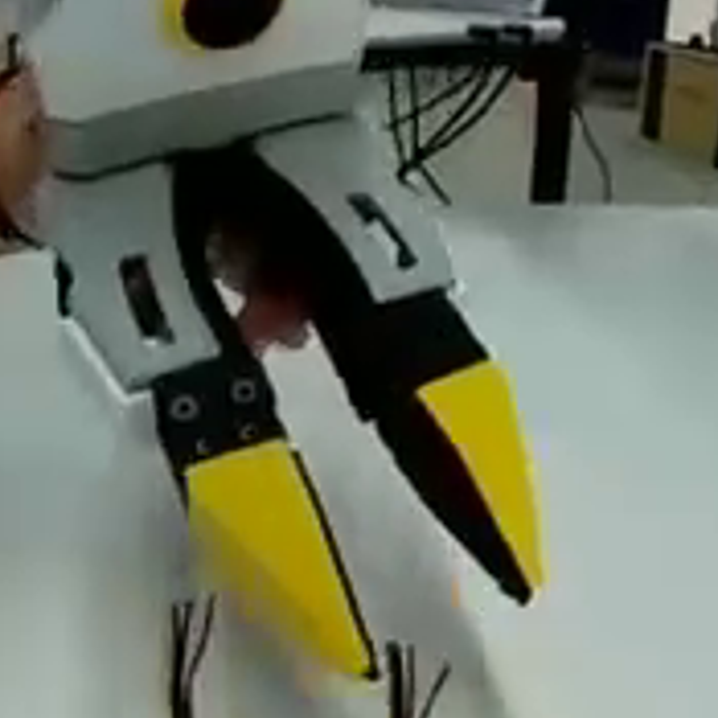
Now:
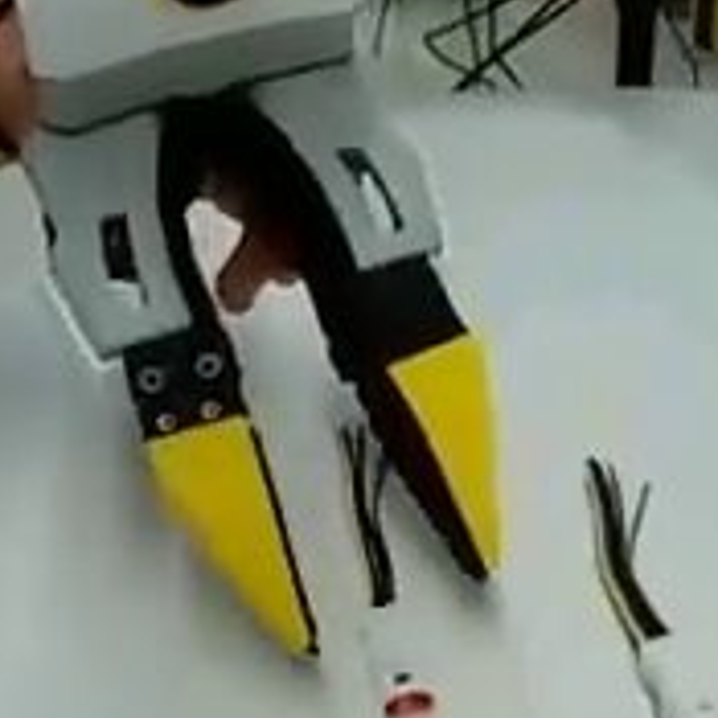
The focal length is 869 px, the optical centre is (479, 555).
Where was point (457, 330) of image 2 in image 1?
moved
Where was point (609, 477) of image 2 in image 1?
[431, 655]
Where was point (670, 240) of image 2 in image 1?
[545, 382]
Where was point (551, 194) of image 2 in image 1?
hidden
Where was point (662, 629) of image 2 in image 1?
out of view
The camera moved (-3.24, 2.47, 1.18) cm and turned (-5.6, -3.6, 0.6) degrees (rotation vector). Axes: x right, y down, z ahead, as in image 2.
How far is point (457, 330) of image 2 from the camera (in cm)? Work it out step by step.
Same point in image 1: it moved, so can't triangulate
Depth: about 18.1 cm
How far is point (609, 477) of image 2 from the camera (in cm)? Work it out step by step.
Same point in image 1: (431, 655)
Lens distortion: small
With the camera's turn undone = (431, 655) rotated by (5.6, 3.6, -0.6) degrees = (486, 570)
Disparity in x = 486 - 609 = -123 px
Pixels from centre = 486 - 479 = 7 px
Depth = (focal length * move right - pixels from centre * move ahead) / disparity = (869 * (-3.24) - 7 * 1.18) / (-123) = (-2815.56 - 8.26) / (-123) = -2823.82 / (-123) = 23.0 cm
